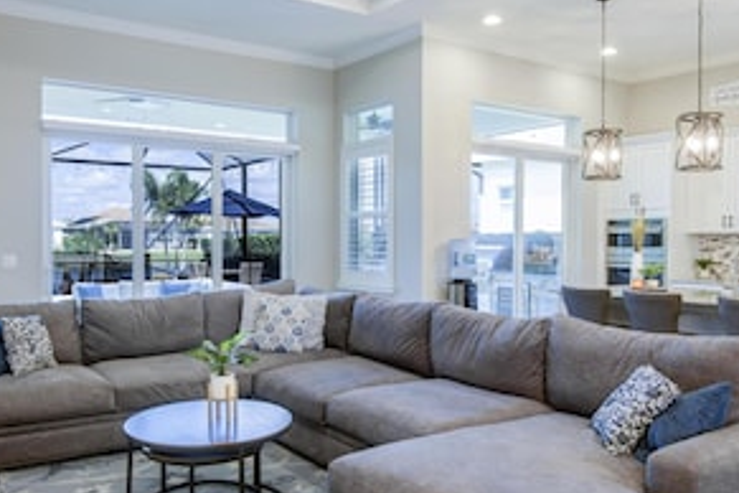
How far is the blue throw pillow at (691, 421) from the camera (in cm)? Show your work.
Edge pixels: (639, 442), (731, 406)
True size ≈ 37.6 cm
Size in the image = sqrt((731 - 639)^2 + (442 - 406)^2) = 99 px
Focal length ≈ 670 px
Distance from the camera = focal length * true size / size in the image = 670 * 37.6 / 99 = 254.5 cm
